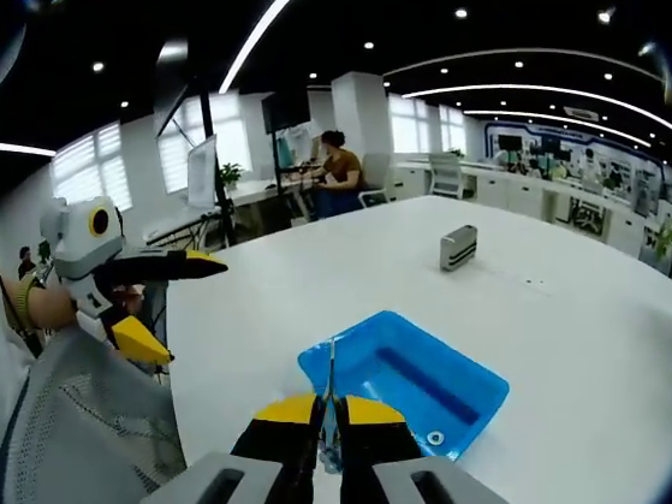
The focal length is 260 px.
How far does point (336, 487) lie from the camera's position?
0.455ft

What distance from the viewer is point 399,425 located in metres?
0.07

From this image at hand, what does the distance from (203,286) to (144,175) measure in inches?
160.73

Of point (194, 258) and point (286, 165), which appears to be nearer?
point (194, 258)

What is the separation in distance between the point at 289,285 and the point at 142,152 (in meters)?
4.32

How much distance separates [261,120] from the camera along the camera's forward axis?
3961mm

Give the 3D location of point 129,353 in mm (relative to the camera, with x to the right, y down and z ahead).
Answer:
(-137, 64, 117)

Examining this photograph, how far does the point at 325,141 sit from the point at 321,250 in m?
1.62

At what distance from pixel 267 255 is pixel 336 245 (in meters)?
0.17

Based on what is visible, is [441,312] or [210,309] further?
[210,309]

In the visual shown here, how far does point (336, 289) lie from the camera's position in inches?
17.42

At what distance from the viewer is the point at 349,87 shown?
3.31m

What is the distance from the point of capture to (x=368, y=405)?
3.36 inches

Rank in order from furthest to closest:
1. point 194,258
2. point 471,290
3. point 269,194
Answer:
point 269,194
point 471,290
point 194,258

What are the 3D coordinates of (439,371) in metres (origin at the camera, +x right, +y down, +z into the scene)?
(0.105, 0.117, 0.219)

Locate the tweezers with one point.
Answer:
[331, 385]

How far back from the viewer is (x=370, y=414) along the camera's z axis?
7.9 centimetres

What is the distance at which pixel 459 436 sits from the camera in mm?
165

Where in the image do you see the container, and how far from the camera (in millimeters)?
[469, 387], 188 millimeters
